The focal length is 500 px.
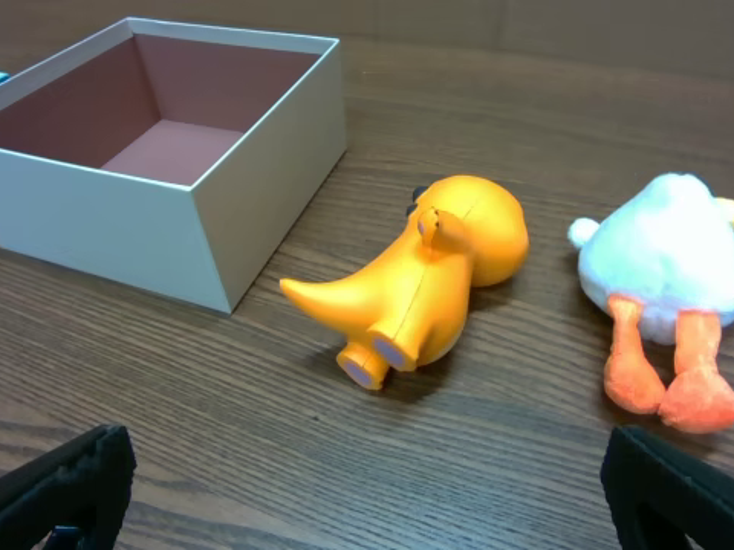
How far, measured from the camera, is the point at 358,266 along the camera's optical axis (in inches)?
12.71

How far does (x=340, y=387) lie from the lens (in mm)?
260

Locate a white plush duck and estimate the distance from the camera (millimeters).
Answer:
[672,283], 242 millimeters

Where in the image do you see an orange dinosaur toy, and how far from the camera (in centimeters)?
(412, 291), 23.3 centimeters

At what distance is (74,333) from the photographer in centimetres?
28.8

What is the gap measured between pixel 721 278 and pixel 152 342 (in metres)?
0.298

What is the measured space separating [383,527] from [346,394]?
6.7 centimetres

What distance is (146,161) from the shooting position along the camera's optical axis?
41.4 cm

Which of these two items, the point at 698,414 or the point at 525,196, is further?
the point at 525,196

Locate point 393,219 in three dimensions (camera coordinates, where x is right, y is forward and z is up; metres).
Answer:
(0.019, 0.357, 0.040)

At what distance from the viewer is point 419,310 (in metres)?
0.230

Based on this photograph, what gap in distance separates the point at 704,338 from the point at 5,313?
386 millimetres

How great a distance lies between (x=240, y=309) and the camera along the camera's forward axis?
0.299m

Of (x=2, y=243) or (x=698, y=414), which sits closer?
(x=698, y=414)

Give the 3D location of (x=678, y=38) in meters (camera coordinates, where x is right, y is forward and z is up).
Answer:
(0.313, 0.497, 0.238)

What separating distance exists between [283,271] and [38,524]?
254 millimetres

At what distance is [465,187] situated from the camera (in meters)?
0.283

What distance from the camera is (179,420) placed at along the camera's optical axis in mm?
248

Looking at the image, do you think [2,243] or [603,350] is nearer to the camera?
[603,350]
